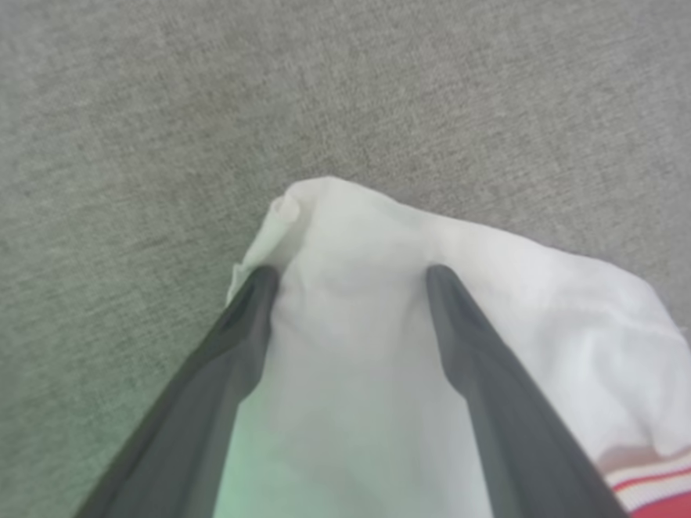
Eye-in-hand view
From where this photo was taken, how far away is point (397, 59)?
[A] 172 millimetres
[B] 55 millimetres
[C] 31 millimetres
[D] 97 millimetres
D
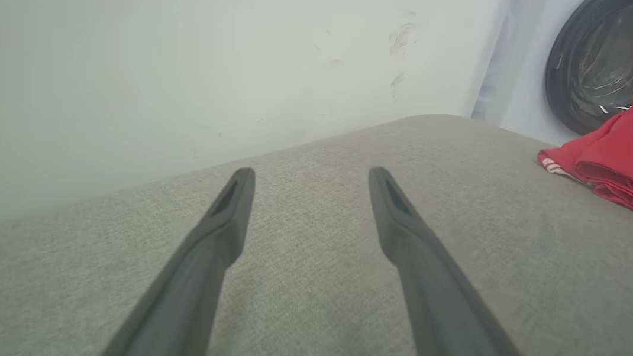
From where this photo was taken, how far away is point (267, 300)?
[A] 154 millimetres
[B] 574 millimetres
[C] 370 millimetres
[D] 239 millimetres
A
